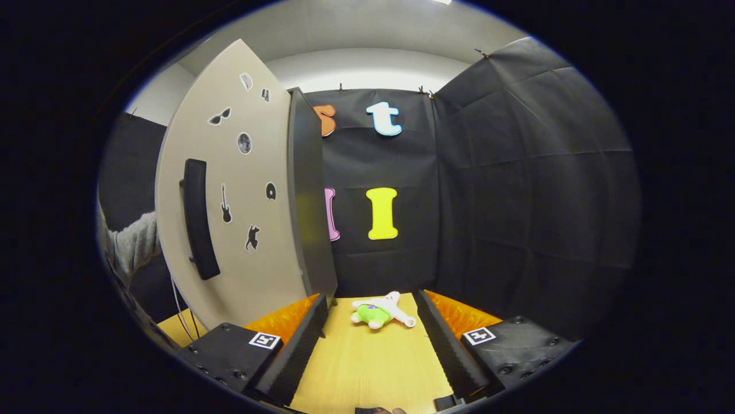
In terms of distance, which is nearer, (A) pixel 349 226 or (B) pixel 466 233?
(B) pixel 466 233

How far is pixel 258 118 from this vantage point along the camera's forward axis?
0.283 meters

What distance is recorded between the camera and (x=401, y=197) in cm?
98.6

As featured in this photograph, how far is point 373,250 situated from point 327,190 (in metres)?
0.440

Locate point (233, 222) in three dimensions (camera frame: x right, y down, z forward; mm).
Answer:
(-206, 19, 227)

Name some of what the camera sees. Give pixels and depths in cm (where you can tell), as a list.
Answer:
- plush toy (380, 311): 54.4 cm
- table (367, 362)
- open door (241, 230): 24.5 cm

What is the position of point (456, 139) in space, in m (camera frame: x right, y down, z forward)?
(0.464, -0.429, 0.831)

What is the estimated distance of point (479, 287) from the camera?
2.291ft

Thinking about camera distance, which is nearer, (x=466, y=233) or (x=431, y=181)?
(x=466, y=233)

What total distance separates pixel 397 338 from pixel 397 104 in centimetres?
131.6

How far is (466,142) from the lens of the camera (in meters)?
0.770

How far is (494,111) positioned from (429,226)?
0.775 metres

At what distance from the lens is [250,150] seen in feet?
0.896

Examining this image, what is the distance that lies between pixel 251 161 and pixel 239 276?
0.228m

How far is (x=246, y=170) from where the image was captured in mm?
267

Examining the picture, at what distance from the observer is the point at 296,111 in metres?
0.437

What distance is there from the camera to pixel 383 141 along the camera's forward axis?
3.157 feet

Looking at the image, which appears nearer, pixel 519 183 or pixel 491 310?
pixel 519 183
